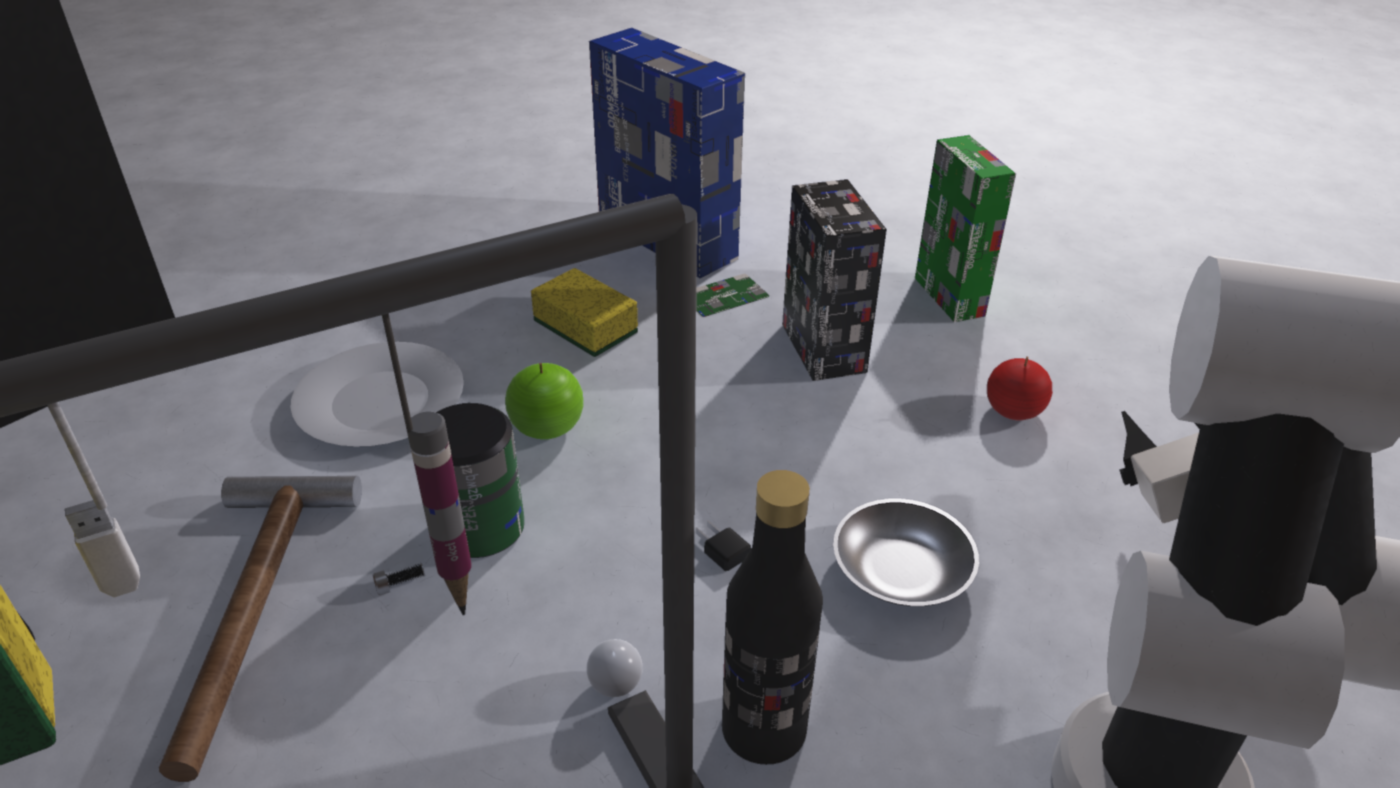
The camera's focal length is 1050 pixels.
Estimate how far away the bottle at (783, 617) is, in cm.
63.7
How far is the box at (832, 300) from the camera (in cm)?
102.3
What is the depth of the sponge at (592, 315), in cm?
112.3
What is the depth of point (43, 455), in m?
0.96
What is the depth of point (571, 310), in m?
1.07
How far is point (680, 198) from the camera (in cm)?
115.8
